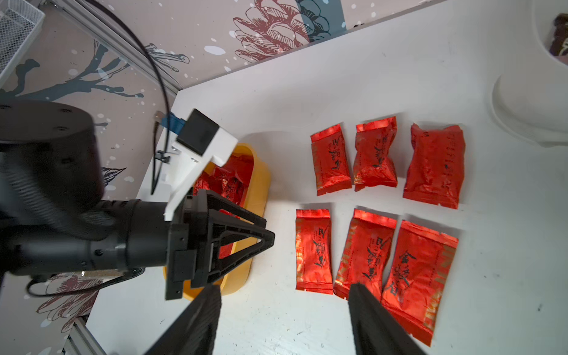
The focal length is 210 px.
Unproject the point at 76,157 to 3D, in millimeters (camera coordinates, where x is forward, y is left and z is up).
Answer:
(122, 125, 11)

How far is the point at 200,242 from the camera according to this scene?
0.167 m

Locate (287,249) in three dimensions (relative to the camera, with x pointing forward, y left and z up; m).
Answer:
(0.325, -0.006, -0.106)

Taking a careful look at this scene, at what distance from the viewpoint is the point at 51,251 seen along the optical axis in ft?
0.464

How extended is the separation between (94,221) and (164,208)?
1.77 inches

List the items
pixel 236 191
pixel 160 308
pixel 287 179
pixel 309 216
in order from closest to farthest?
pixel 309 216, pixel 287 179, pixel 236 191, pixel 160 308

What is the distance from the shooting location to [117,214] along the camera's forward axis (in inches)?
6.22

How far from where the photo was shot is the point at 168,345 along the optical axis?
0.064 m

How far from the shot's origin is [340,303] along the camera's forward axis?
0.869 feet

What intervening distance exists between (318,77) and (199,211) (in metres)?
0.351

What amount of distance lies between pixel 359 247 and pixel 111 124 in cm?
76.3

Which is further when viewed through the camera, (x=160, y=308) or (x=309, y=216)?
(x=160, y=308)

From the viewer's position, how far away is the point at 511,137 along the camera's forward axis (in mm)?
234

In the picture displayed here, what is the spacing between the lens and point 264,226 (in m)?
0.239

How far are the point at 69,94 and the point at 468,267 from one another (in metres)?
0.901

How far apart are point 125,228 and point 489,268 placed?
1.107 feet

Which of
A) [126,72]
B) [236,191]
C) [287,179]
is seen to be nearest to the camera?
[287,179]

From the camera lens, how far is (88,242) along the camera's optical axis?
14.9cm

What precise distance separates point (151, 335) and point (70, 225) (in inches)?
15.68

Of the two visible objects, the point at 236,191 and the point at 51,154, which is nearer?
the point at 51,154

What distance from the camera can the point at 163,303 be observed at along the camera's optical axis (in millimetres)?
422

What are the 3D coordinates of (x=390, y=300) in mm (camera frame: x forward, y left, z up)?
(233, -120, -129)

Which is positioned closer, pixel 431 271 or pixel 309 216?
pixel 431 271
